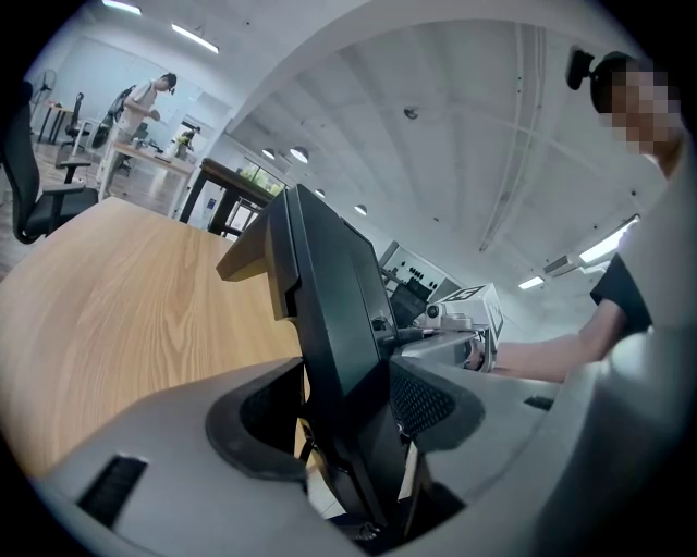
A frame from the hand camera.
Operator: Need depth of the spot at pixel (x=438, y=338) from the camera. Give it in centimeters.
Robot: 14.1 cm or so.
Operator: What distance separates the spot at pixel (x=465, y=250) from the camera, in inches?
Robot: The depth is 191.4 in.
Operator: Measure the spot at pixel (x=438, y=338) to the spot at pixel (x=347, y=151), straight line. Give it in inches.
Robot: Roughly 217.3 in in a straight line.
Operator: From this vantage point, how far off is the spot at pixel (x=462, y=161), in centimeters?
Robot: 236.3 cm from the camera.
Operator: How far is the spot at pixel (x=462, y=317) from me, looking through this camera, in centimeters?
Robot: That's 16.7 cm.
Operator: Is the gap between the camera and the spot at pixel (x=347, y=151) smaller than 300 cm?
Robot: nope
